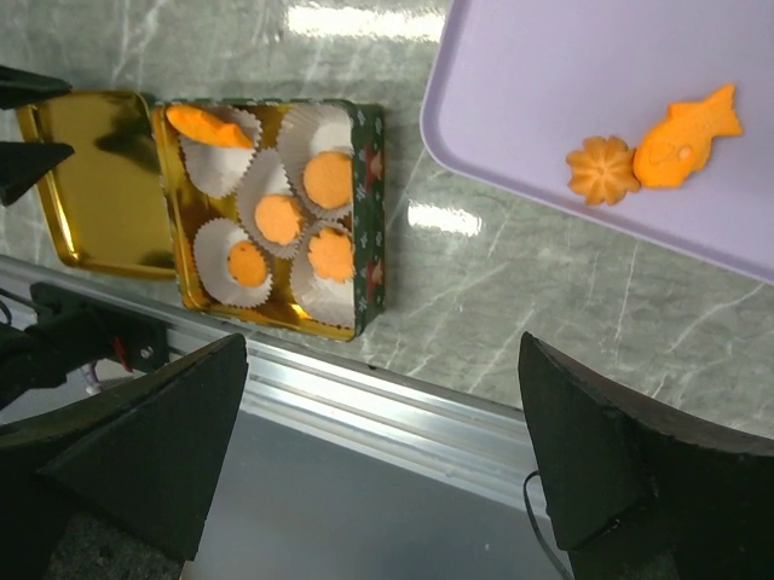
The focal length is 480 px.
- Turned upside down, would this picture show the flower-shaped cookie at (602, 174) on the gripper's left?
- yes
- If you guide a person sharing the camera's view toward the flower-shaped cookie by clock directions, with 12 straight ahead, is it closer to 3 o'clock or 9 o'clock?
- 3 o'clock
